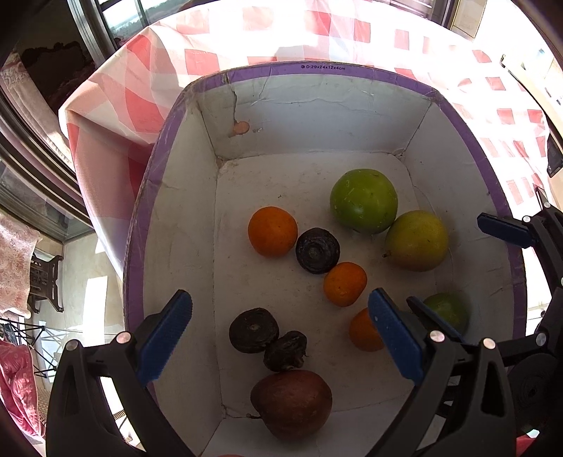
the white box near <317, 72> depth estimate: 6.1 in.
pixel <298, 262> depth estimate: 7.7 in.
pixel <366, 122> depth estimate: 8.1 in.
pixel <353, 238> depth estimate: 8.4 in.
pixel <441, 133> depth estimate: 6.3 in.
